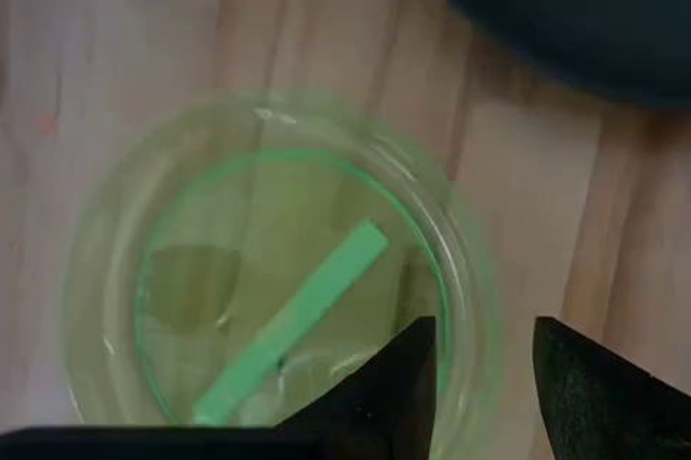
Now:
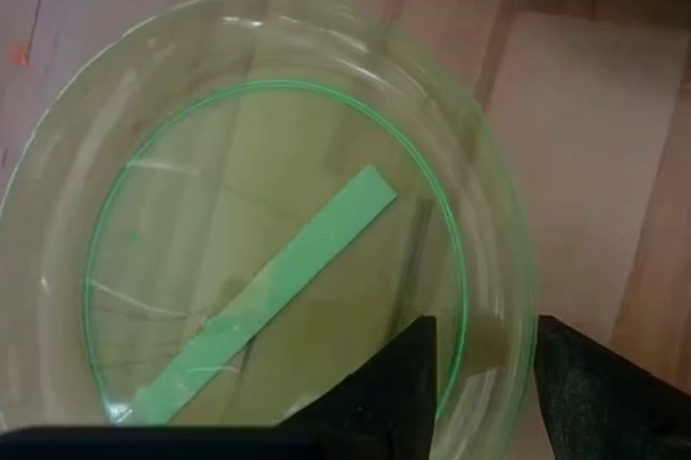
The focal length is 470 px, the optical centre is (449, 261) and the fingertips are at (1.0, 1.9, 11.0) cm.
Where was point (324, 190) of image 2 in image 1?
[330, 241]
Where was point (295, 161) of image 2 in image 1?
[305, 219]
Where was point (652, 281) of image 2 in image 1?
[580, 298]
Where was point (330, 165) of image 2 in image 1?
[333, 222]
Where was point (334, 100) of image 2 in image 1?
[335, 167]
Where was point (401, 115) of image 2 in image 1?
[388, 181]
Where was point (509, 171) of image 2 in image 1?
[474, 223]
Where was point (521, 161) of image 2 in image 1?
[482, 216]
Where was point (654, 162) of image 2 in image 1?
[579, 211]
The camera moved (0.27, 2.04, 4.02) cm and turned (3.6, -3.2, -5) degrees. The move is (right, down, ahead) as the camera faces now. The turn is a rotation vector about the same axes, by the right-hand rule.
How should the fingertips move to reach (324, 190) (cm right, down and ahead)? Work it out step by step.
In image 1: (330, 241)
Lens distortion: small
With the camera's turn undone = (330, 241) rotated by (-3.6, 3.2, 5) degrees = (359, 262)
Shift in y = 262 - 190 = 72 px
Pixels from centre = 262 - 261 = 1 px
Depth = (focal length · move down - pixels from centre · move ahead) / shift = (470 · 2.04 - 1 · 4.02) / 72 = (958.8 - 4.02) / 72 = 954.78 / 72 = 13.3 cm
Right of the camera = (x - centre x) · depth / focal length = (324 - 449) · 13.3 / 470 = -3.5 cm
Down from the camera = (y - centre y) · depth / focal length = (190 - 261) · 13.3 / 470 = -2.0 cm
Offset = (right, down, depth) - fingertips = (-3.5, -2.0, 13.3) - (1.0, 1.9, 11.0) = (-4.5, -3.9, 2.3) cm
If I closed now, would that point be between the fingertips? no
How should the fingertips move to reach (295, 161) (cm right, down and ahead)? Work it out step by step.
In image 1: (305, 219)
Lens distortion: small
With the camera's turn undone = (305, 219) rotated by (-3.6, 3.2, 5) degrees = (337, 238)
Shift in y = 238 - 161 = 77 px
Pixels from centre = 238 - 261 = -23 px
Depth = (focal length · move down - pixels from centre · move ahead) / shift = (470 · 2.04 - (-23) · 4.02) / 77 = (958.8 - (-92.46)) / 77 = 1051.26 / 77 = 13.7 cm
Right of the camera = (x - centre x) · depth / focal length = (295 - 449) · 13.7 / 470 = -4.5 cm
Down from the camera = (y - centre y) · depth / focal length = (161 - 261) · 13.7 / 470 = -2.9 cm
Offset = (right, down, depth) - fingertips = (-4.5, -2.9, 13.7) - (1.0, 1.9, 11.0) = (-5.5, -4.8, 2.7) cm
If I closed now, would that point be between the fingertips? no
